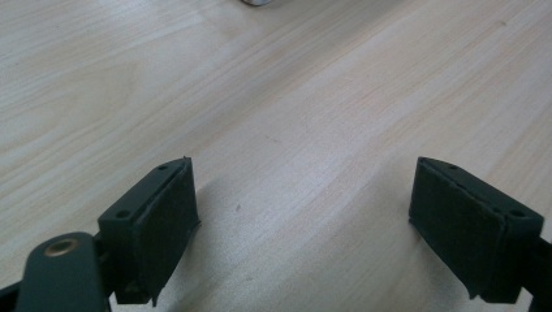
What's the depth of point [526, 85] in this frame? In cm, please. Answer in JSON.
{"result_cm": 13.3}
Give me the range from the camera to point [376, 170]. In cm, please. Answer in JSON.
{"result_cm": 11.1}
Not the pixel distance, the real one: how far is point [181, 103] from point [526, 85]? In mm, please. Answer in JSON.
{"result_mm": 162}
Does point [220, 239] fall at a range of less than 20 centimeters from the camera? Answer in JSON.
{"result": true}
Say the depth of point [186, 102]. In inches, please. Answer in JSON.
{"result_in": 5.0}
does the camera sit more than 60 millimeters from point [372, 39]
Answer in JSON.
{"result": true}
